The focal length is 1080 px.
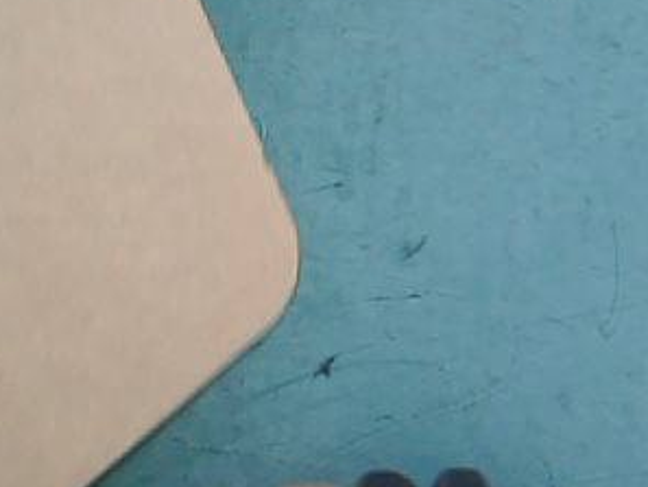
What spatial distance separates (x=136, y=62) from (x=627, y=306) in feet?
0.395

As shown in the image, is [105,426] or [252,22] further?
[252,22]

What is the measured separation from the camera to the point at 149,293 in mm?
226

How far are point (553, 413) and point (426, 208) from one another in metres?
0.053

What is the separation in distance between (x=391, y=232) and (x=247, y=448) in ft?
0.186

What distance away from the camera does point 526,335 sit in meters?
0.232

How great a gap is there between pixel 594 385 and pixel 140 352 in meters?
0.096

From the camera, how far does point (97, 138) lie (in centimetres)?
23.3

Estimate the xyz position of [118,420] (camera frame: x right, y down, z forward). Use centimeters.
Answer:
(-4.1, 3.6, 22.1)

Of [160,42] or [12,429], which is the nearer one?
[12,429]

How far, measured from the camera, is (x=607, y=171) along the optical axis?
9.44 inches

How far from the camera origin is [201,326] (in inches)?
9.07

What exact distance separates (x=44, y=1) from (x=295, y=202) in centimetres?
6.9

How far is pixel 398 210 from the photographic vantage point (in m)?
0.242

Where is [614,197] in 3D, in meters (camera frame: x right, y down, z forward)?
(0.065, -0.010, 0.238)

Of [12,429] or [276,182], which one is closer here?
[12,429]

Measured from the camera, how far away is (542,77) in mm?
247

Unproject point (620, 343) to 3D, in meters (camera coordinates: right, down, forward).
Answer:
(0.064, 0.022, 0.230)

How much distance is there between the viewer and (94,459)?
0.219 meters

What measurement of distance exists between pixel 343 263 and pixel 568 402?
5.8 cm

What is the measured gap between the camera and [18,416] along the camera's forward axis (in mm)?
216
